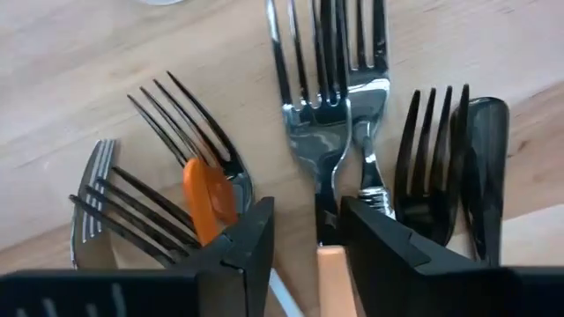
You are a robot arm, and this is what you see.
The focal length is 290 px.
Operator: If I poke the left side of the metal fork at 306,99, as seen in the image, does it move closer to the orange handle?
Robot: no
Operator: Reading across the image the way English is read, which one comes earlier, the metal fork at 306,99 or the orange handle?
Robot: the orange handle
